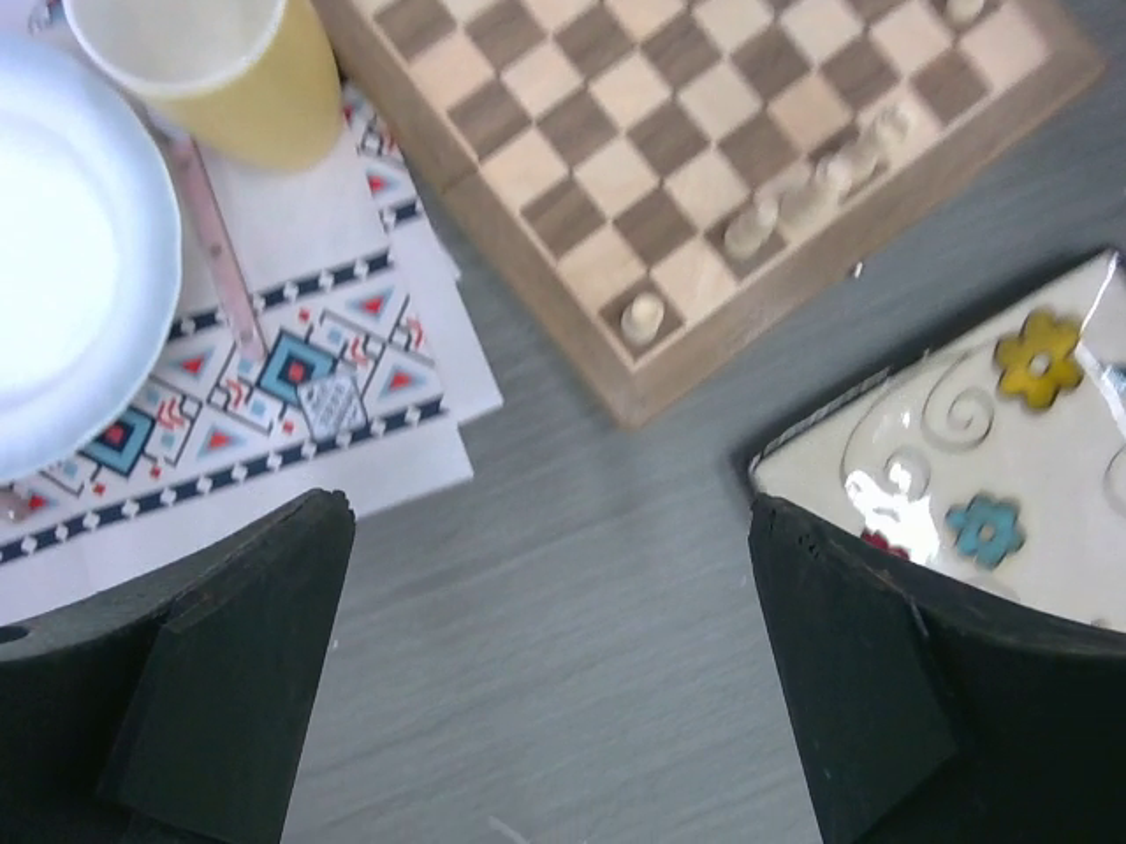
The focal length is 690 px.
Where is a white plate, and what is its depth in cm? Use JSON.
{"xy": [88, 194], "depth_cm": 32.4}
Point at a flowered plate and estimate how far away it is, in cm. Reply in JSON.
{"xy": [975, 461], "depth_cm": 33.2}
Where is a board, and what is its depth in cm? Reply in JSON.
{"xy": [595, 136], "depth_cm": 32.1}
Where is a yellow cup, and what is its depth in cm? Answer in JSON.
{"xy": [240, 71], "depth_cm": 24.4}
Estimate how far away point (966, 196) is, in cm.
34.7
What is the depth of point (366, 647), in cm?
33.9
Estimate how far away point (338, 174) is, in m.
0.343
